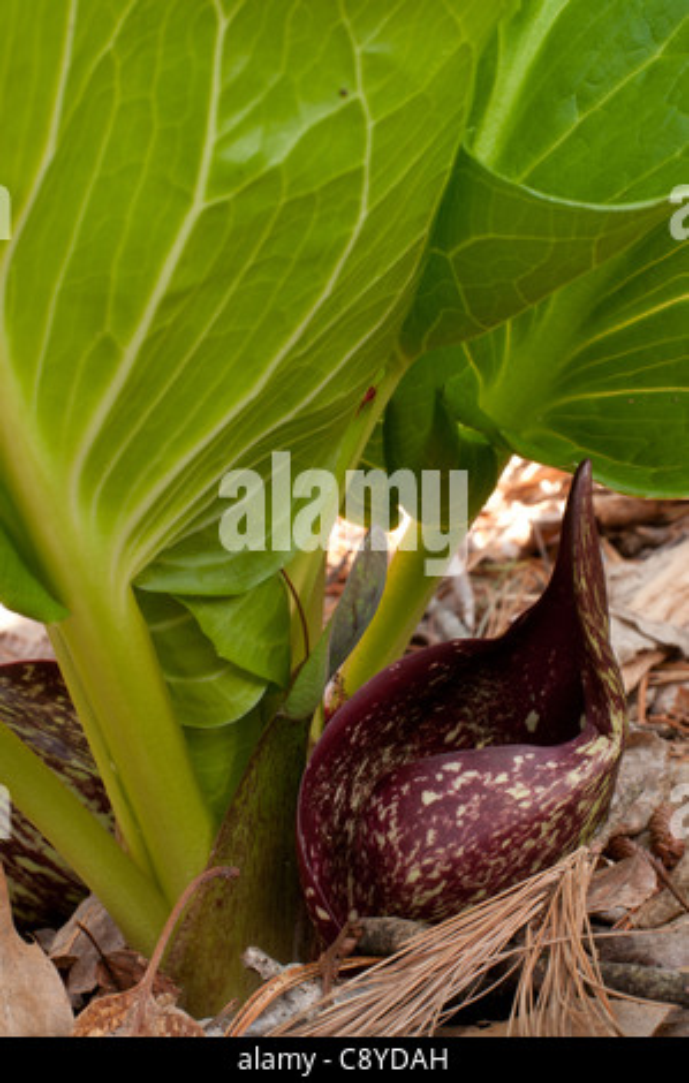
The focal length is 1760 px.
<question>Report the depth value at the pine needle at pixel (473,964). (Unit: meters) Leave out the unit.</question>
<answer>0.365</answer>
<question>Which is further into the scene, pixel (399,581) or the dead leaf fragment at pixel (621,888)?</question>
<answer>pixel (399,581)</answer>
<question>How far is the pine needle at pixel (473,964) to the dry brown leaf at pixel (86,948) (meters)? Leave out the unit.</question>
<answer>0.110</answer>
